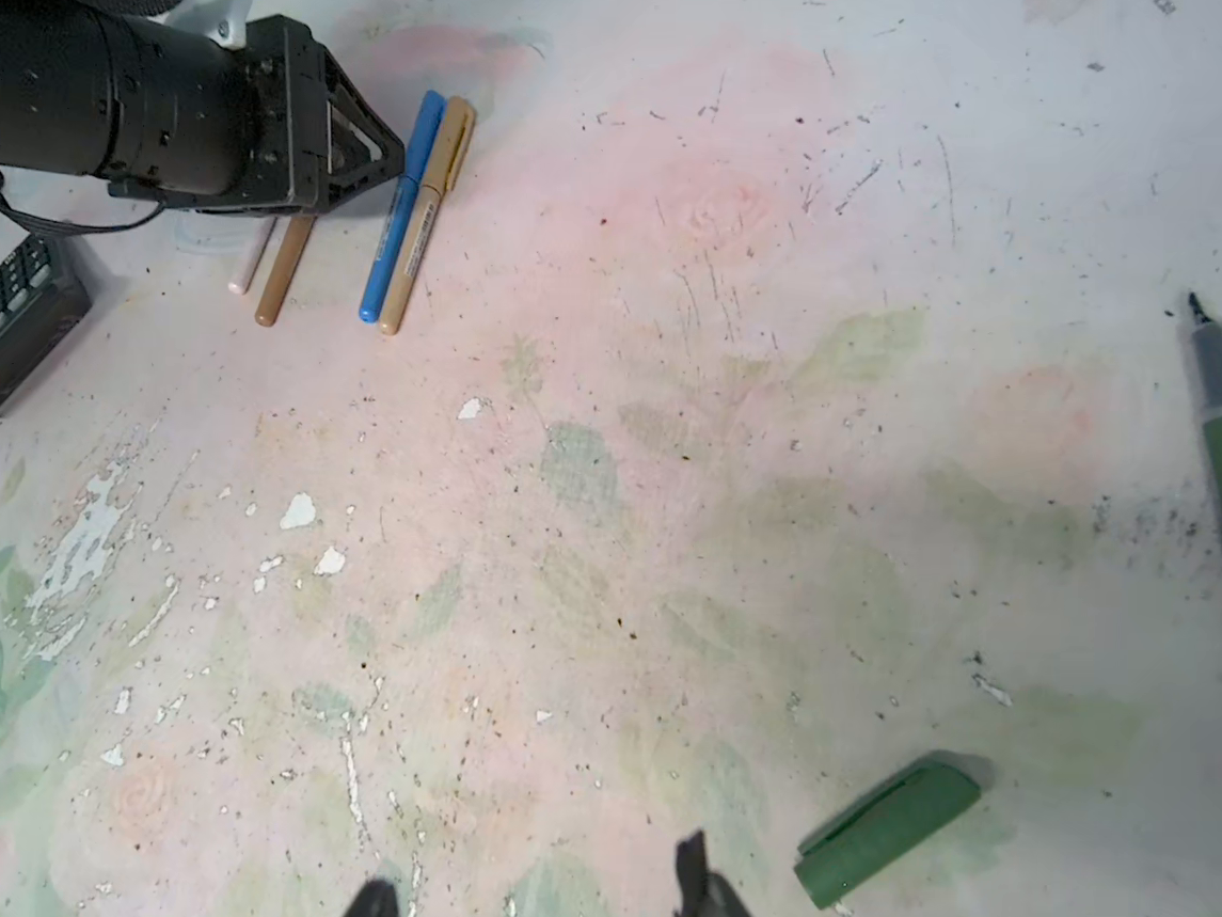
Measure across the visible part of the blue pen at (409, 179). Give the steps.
Actual span: about 13.9 cm
Edges: (366, 321), (437, 91)
Span in the image = sqrt((437 - 366)^2 + (321 - 91)^2) = 241 px
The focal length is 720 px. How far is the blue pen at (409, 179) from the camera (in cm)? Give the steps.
Distance from the camera = focal length * actual span / span in the image = 720 * 13.9 / 241 = 41.5 cm
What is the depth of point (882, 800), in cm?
22.2
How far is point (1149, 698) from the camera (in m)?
0.21
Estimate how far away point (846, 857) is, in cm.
21.6
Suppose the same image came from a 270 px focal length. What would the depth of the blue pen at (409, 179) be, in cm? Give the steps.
Distance from the camera = focal length * actual span / span in the image = 270 * 13.9 / 241 = 15.6 cm
